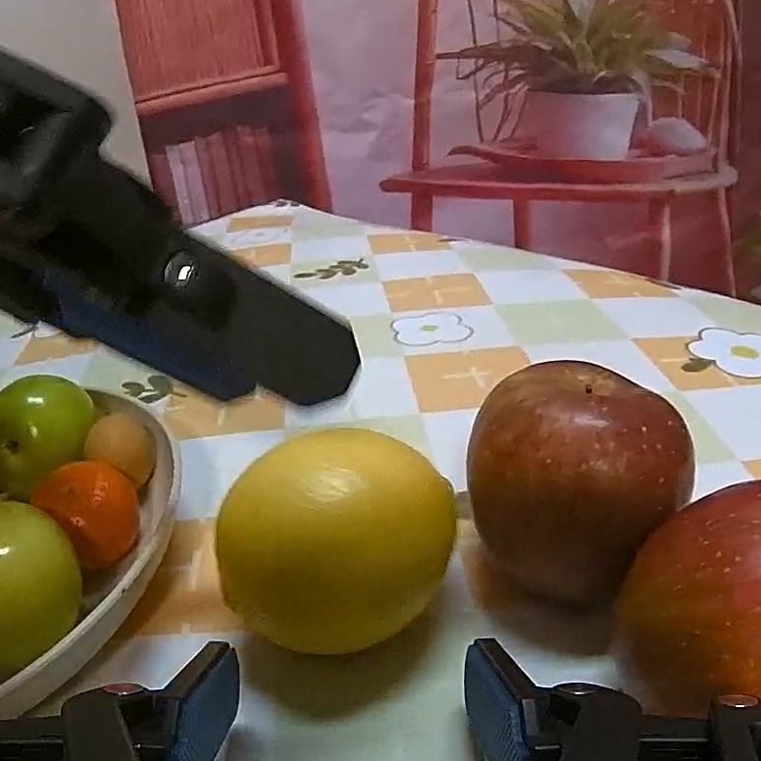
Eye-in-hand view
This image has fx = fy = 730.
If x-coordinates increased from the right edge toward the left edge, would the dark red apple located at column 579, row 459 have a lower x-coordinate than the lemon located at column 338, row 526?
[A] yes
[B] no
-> A
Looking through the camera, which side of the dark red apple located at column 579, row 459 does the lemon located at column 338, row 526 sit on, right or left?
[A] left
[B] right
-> A
